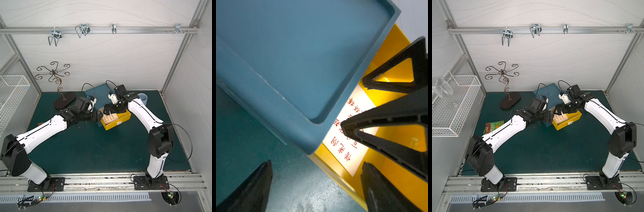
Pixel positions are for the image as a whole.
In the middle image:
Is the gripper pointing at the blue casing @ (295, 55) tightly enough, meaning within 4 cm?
Nope
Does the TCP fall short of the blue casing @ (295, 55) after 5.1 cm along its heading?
Nope
